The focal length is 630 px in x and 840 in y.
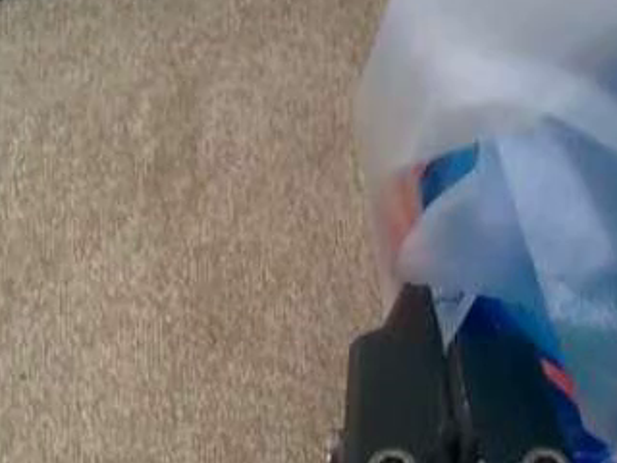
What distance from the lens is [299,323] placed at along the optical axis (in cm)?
36.2

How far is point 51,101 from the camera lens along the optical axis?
0.449m

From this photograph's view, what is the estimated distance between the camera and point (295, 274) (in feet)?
1.233

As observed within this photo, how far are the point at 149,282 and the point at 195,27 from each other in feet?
0.510

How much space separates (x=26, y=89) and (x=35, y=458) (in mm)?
202

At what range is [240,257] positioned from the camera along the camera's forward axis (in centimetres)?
38.4

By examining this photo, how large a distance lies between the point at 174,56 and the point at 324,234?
0.155 m

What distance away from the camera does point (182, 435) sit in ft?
1.119

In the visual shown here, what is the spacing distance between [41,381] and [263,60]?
211 millimetres

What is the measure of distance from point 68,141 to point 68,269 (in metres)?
0.074

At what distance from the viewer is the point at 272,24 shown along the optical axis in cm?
46.3

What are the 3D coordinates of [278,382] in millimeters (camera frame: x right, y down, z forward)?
(-16, 64, 348)

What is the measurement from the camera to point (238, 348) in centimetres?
35.9

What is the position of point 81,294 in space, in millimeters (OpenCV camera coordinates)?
(-132, 29, 384)

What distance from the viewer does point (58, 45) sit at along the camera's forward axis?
0.470 m

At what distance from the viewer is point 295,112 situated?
428mm

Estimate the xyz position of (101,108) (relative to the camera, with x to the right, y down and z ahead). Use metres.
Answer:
(-0.137, -0.060, 0.442)

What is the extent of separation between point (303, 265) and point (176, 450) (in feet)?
0.354
